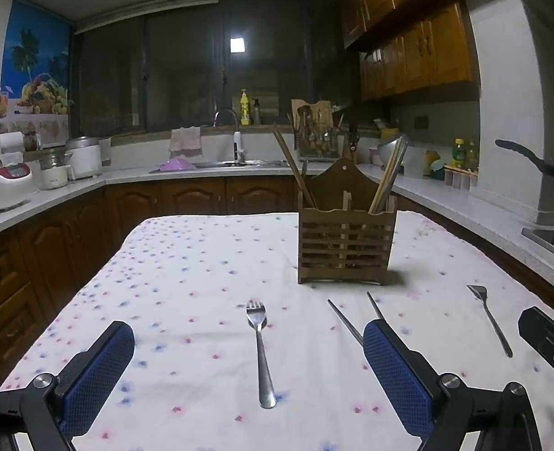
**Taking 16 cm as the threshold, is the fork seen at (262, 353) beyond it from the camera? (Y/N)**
Y.

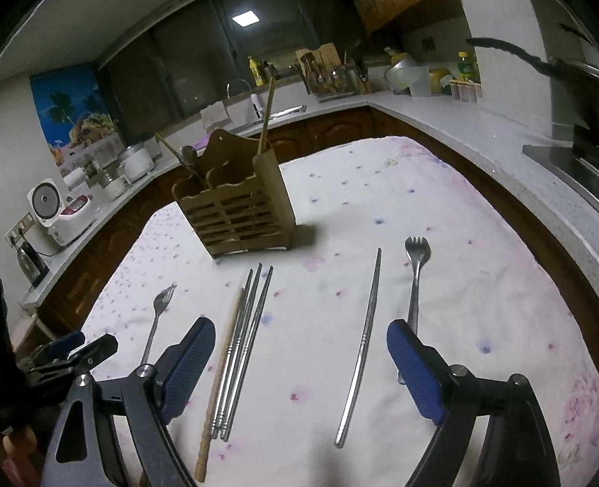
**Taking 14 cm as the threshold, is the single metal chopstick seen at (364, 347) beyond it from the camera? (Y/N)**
Y.

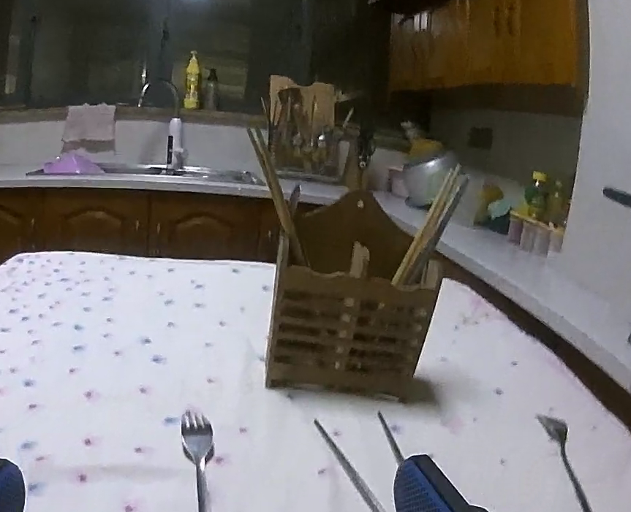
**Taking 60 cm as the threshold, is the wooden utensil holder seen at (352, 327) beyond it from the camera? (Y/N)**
N.

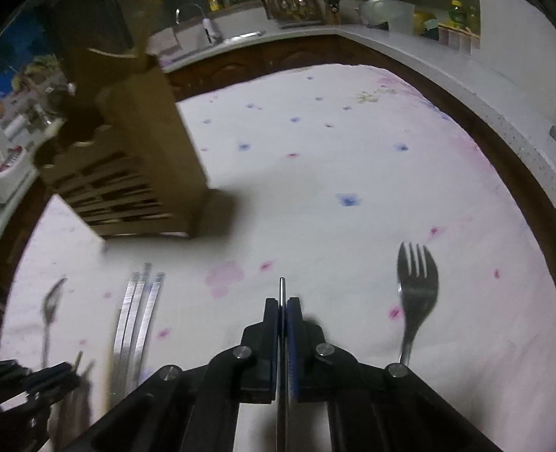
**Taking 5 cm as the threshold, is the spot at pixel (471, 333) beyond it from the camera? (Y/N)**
Y.

